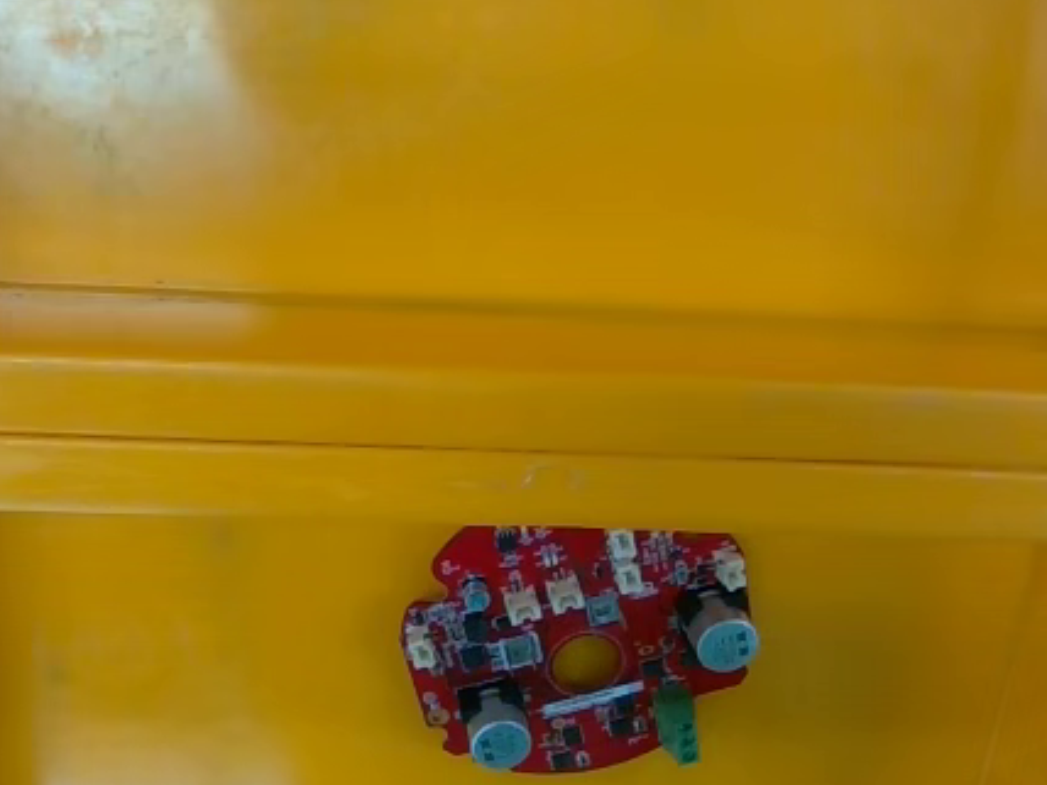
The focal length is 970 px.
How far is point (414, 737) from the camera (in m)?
0.271
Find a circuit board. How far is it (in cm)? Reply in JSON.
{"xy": [580, 649], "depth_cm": 26.1}
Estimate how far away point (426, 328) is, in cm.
22.0
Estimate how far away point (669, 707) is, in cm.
26.1
